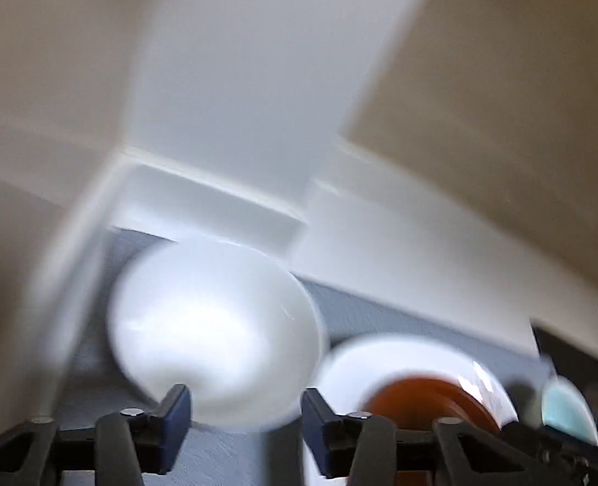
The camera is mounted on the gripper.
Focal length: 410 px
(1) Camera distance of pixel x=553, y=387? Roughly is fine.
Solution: Pixel x=553, y=387 appears at a camera distance of 33 centimeters.
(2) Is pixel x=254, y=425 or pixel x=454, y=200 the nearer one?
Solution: From the camera's viewpoint, the closer of pixel x=254, y=425 and pixel x=454, y=200 is pixel x=254, y=425.
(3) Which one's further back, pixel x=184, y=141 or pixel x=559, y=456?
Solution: Of the pair pixel x=184, y=141 and pixel x=559, y=456, the one farther out is pixel x=184, y=141.
